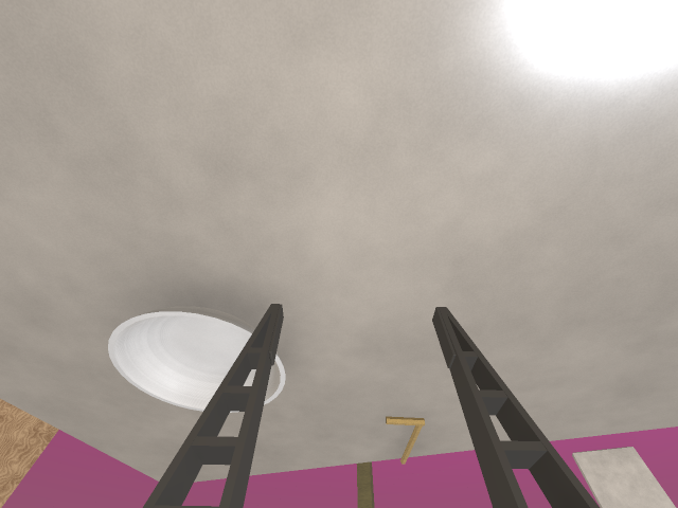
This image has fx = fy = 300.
### Tell the distance of the fingers tips to the hex key.
about 19.5 centimeters

### How far from the tips of my gripper is the bowl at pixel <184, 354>?
about 13.7 centimeters

### how far ahead of the gripper tips is the spot at pixel <653, 22> along its axis
about 3.2 centimeters

### does the gripper need to shift left to line up with the spot at pixel <326, 265>
Reply YES or NO.
YES

### State the distance between the gripper fingertips and the spot at pixel <665, 141>.
about 13.7 centimeters

### Does the TCP fall short of the spot at pixel <326, 265> after 7.9 centimeters along its heading? Reply YES or NO.
NO

### The spot at pixel <653, 22> left of the gripper? Reply YES or NO.
NO

